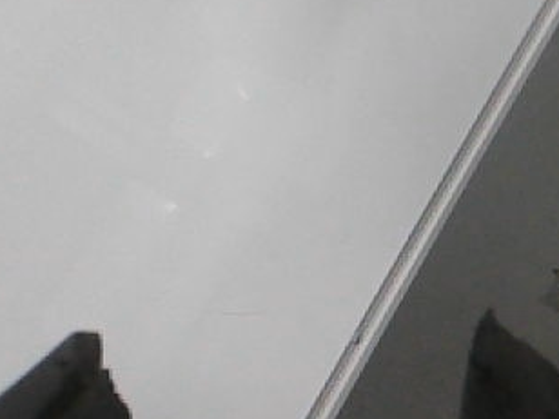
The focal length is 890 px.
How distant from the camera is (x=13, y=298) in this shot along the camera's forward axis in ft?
1.056

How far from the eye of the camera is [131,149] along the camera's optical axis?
340mm

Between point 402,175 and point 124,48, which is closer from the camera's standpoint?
point 124,48

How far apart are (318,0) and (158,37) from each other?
0.263ft

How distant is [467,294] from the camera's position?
113.8 centimetres

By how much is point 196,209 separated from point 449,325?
0.820 metres

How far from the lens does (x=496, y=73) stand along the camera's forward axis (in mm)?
465

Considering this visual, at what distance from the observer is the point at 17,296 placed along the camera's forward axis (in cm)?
32.3

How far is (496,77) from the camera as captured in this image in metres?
0.465

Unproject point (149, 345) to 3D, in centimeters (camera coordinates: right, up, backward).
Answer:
(-5.3, -5.5, -36.5)

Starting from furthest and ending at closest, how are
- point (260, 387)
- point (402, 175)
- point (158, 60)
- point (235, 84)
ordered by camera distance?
1. point (402, 175)
2. point (260, 387)
3. point (235, 84)
4. point (158, 60)

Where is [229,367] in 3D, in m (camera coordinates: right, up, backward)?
(-0.022, -0.070, -0.396)

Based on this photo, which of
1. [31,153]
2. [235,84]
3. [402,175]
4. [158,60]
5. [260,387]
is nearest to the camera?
[31,153]

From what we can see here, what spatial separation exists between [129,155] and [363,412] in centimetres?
84.3

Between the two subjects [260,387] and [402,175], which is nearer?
[260,387]

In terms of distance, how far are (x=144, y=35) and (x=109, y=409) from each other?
24.2 centimetres

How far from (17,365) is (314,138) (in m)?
0.158

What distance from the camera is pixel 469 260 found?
115.0 centimetres

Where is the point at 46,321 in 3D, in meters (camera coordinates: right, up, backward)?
(-0.086, -0.042, -0.333)

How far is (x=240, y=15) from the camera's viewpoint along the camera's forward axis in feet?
1.173

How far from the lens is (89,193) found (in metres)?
0.333

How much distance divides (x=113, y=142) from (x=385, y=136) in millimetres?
145
